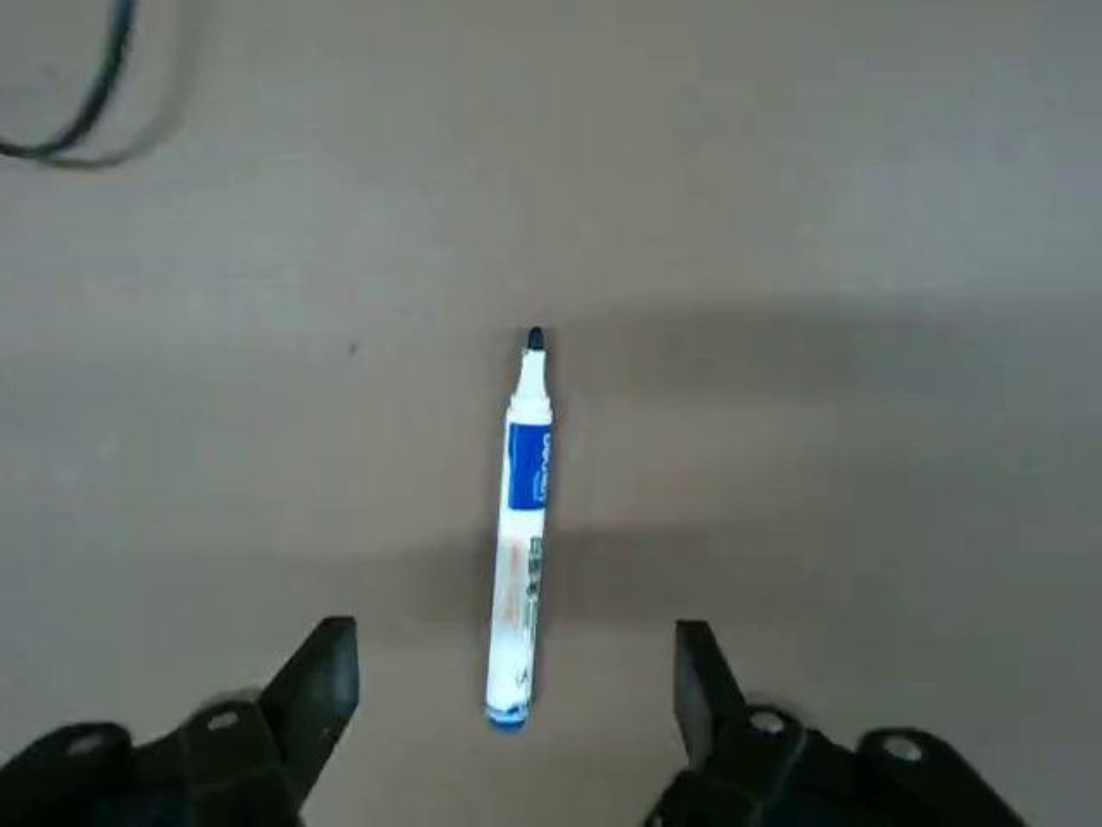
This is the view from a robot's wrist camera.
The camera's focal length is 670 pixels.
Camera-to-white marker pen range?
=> 21.2 cm
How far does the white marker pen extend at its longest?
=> 13.6 cm
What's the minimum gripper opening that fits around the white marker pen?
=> 1.5 cm
